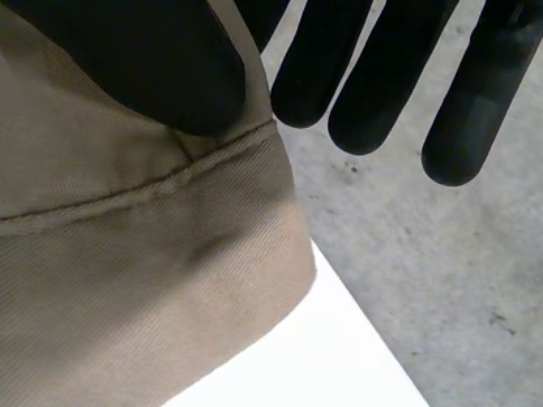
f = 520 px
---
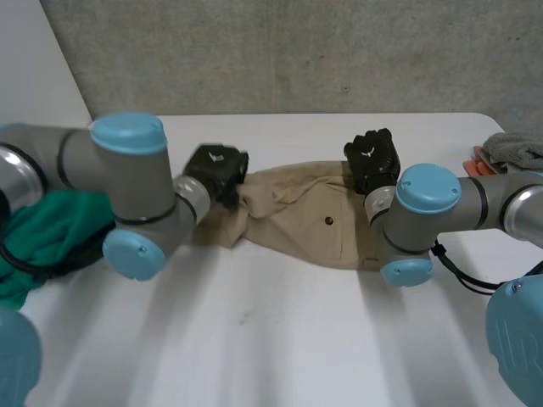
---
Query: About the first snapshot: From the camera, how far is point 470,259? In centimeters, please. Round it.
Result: 50 centimetres
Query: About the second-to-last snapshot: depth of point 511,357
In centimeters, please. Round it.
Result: 50 centimetres
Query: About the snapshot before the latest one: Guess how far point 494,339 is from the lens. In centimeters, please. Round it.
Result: 50 centimetres
